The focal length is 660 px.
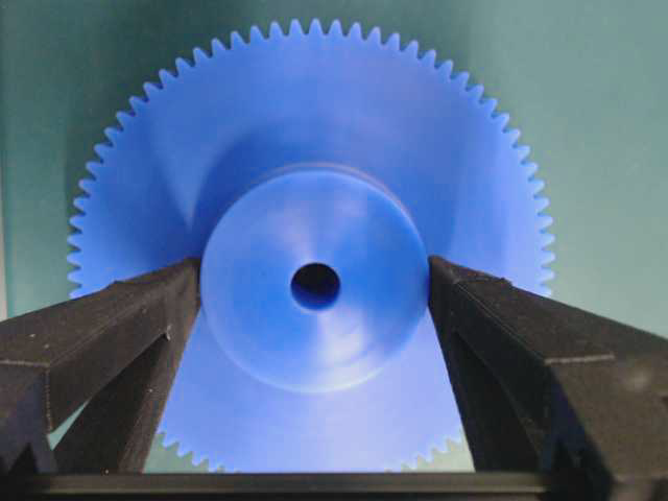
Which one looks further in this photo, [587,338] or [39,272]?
[39,272]

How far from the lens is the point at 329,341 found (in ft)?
0.516

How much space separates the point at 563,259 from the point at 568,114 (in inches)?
1.50

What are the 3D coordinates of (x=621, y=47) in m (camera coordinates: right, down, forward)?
(0.077, -0.051, 0.169)

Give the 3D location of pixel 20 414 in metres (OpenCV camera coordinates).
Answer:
(-0.040, 0.022, 0.087)

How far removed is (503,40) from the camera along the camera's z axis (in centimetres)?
16.6

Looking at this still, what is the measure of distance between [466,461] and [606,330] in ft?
0.304

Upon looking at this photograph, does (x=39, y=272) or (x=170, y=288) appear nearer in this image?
(x=170, y=288)

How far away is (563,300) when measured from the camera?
179 mm

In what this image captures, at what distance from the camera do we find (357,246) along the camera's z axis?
15.2cm

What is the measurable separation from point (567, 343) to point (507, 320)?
1.4 cm

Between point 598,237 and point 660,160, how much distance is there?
2.6cm

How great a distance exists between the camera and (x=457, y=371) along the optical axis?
0.141 m

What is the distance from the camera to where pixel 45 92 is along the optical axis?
15.9 cm

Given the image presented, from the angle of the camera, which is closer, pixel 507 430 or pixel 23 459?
pixel 23 459

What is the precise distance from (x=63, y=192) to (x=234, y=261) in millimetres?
48

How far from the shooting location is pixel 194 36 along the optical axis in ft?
0.524

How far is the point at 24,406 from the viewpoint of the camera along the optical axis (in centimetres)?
8.8

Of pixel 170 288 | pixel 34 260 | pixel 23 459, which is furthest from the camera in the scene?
pixel 34 260

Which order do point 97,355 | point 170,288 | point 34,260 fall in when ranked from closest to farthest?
point 97,355
point 170,288
point 34,260

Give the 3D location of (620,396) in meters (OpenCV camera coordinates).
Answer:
(0.041, 0.021, 0.092)

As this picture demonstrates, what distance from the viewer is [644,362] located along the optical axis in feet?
0.315
